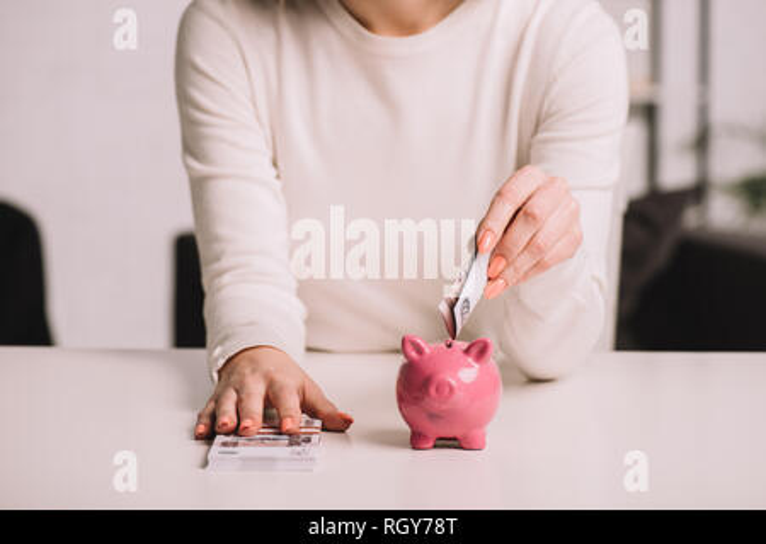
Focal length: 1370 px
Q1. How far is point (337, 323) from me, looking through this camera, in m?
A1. Roughly 1.578 meters

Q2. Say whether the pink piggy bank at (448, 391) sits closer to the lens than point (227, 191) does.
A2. Yep

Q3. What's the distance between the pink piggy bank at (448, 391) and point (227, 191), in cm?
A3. Roughly 44.2 centimeters

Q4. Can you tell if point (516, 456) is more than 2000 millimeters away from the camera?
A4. Nope

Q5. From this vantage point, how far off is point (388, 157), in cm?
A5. Roughly 154.7 centimeters

